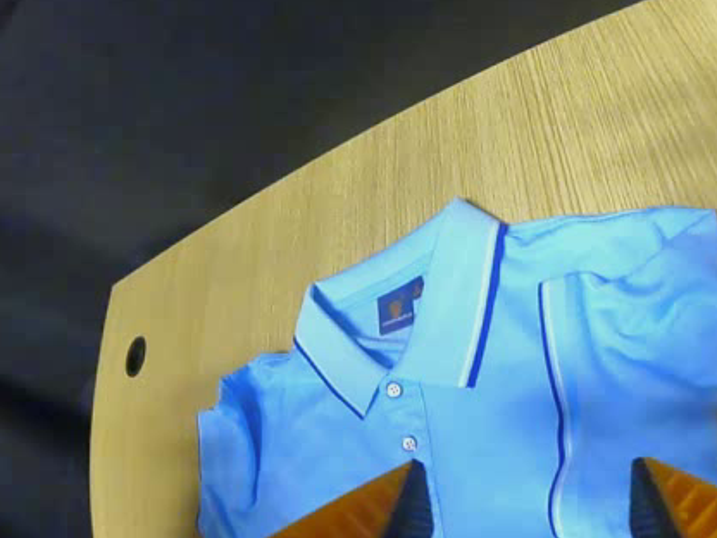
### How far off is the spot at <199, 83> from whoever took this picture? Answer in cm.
Approx. 37.5cm.

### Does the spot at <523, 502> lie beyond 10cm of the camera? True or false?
True.

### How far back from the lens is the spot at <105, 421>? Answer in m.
Approx. 0.618m.

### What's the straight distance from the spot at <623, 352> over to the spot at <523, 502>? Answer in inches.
Approx. 3.8in.

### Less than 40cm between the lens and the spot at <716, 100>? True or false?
True.

